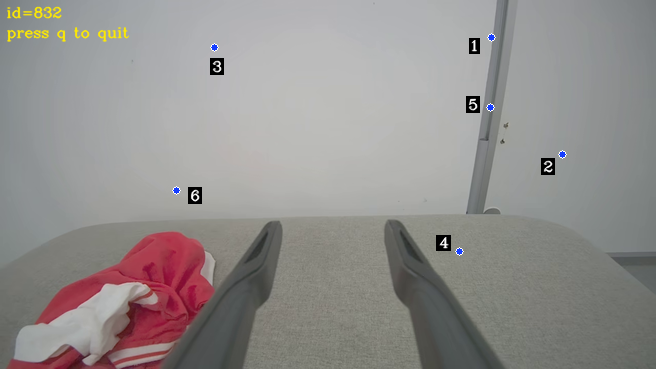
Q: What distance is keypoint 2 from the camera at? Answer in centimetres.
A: 61.9
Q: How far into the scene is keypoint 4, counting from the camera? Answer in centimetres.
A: 36.8
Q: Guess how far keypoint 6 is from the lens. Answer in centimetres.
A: 67.1
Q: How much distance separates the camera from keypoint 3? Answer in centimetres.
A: 53.8
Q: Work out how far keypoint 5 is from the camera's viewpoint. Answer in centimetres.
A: 58.1
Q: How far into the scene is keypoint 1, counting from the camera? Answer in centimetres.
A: 49.3
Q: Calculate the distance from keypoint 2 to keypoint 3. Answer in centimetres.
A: 85.6
